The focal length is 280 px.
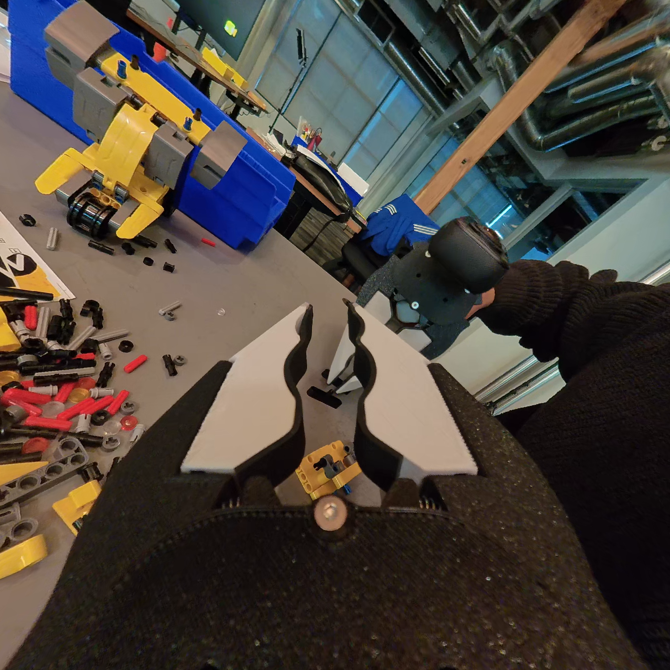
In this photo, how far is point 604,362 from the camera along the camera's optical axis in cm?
28.1

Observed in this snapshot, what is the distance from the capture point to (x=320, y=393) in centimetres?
28.5

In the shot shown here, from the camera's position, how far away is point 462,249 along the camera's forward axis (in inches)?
6.13

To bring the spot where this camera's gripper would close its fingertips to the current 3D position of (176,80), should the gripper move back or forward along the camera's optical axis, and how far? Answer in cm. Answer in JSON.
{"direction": "forward", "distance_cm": 28.2}

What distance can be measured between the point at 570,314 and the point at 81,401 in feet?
1.540

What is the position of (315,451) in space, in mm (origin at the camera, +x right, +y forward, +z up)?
(-16, 223, -93)

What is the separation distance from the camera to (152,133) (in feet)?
0.694

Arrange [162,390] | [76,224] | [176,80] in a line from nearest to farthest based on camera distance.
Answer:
[162,390] → [76,224] → [176,80]

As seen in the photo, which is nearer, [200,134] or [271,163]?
[200,134]

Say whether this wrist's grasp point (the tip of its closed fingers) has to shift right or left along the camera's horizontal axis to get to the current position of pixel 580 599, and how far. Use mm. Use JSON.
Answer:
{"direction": "right", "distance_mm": 39}

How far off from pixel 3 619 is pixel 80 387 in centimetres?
9.3

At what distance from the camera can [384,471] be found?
7.2cm

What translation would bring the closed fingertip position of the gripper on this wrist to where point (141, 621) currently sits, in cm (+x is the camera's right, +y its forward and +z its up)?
(-2.7, -11.3, -5.5)

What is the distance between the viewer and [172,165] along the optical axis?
225 millimetres

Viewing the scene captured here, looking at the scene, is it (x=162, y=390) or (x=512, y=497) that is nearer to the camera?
(x=512, y=497)

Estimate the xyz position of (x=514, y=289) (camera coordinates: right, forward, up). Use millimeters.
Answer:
(210, 330, 54)

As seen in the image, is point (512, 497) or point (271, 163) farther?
point (271, 163)

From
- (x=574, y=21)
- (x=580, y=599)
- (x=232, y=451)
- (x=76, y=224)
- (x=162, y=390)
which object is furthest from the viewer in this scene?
(x=574, y=21)

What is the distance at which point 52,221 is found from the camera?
0.216m

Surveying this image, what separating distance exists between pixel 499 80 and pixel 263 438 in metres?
4.606

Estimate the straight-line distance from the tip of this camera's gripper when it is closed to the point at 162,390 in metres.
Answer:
0.127

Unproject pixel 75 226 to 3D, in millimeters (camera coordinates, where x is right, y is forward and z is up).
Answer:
(-203, 221, 85)

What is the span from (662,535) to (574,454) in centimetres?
7.1

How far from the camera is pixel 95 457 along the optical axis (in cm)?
13.7

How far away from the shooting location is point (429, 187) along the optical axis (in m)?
2.504

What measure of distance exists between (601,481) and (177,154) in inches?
15.96

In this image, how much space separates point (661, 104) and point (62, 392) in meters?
3.178
